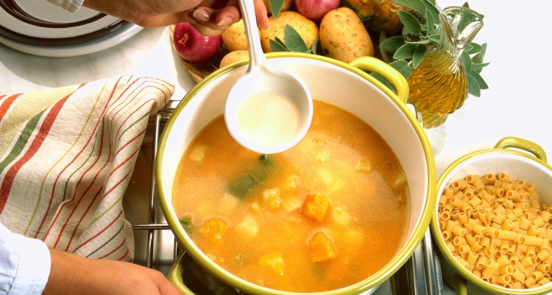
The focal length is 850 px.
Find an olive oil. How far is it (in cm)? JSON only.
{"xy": [444, 68], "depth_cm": 102.9}
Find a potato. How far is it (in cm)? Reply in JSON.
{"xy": [292, 21], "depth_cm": 106.6}
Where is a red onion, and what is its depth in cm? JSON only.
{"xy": [193, 43], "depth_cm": 106.4}
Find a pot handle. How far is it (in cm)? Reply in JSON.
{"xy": [384, 74], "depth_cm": 90.9}
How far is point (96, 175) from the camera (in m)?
0.948
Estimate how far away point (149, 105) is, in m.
0.946
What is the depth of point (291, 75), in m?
0.894
